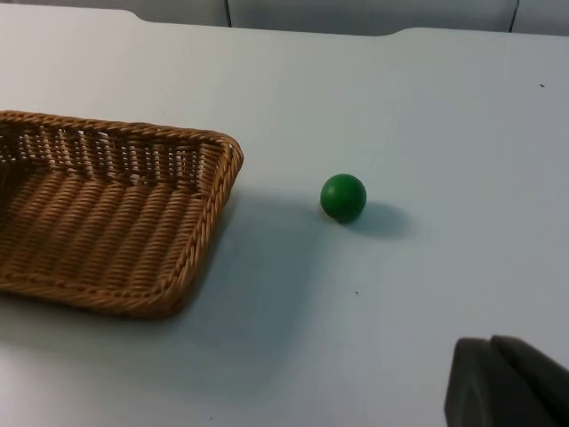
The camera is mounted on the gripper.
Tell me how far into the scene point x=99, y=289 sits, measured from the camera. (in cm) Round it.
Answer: approximately 43 cm
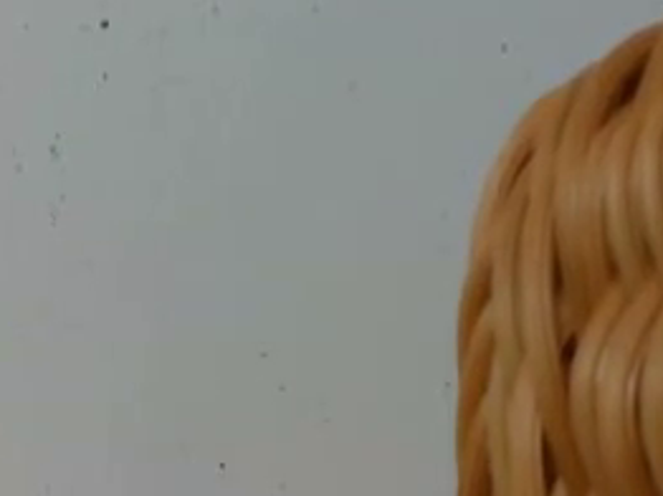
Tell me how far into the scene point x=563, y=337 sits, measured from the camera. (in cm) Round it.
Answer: approximately 15 cm
